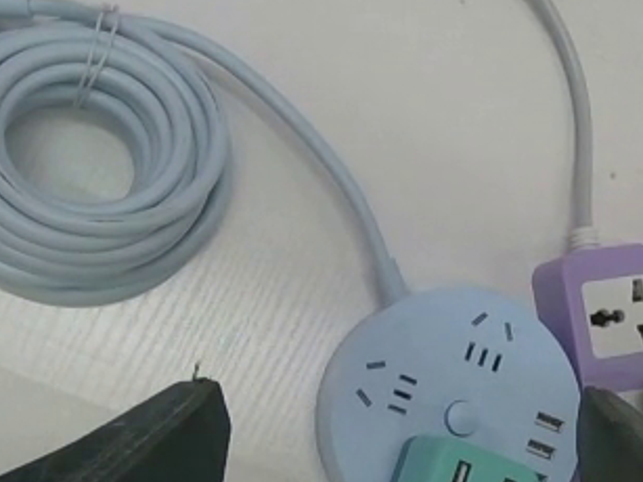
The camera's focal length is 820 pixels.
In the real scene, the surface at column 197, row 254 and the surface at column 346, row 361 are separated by 78 mm, point to point.
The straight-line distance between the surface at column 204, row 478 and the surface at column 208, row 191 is 191 mm.
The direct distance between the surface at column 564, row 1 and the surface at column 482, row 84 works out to 68 mm.
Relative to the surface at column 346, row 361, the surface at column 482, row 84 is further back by 68 mm.
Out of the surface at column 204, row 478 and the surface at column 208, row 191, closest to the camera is the surface at column 204, row 478.
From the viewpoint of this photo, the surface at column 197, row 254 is 351 mm away.
